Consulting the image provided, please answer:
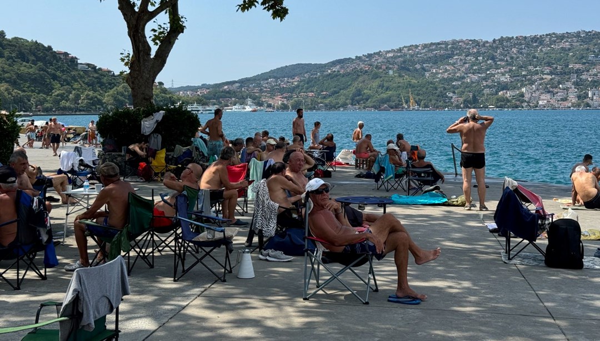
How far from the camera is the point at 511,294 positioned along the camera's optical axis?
6492 mm

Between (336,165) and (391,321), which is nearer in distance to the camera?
(391,321)

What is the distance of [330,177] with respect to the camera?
17.9m

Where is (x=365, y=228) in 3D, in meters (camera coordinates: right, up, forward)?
(0.64, -0.57, 6.85)

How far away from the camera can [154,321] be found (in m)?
5.54

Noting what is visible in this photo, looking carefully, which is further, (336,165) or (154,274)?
(336,165)

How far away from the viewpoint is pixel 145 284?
6750 mm

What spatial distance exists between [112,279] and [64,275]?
3338 millimetres

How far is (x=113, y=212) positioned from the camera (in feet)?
23.1

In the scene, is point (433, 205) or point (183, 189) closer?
point (183, 189)

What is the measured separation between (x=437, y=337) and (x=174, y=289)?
102 inches

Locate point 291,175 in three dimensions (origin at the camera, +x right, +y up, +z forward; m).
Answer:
(-0.10, -0.06, 8.82)

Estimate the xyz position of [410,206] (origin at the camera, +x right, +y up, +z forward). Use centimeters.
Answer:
(201, -66, 1258)

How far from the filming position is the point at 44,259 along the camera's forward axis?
7.03 metres

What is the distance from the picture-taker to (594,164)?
4281 centimetres

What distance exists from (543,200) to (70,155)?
9336 mm

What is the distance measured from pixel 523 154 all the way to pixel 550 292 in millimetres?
44110

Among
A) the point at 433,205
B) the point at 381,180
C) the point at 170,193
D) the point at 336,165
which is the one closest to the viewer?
the point at 170,193

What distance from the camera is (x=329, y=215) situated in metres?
6.38

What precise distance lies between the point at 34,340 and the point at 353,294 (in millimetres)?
3050

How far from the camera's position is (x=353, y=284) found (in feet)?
22.5

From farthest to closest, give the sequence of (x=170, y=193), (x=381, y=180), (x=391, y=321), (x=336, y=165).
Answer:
1. (x=336, y=165)
2. (x=381, y=180)
3. (x=170, y=193)
4. (x=391, y=321)

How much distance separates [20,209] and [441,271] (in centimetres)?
433
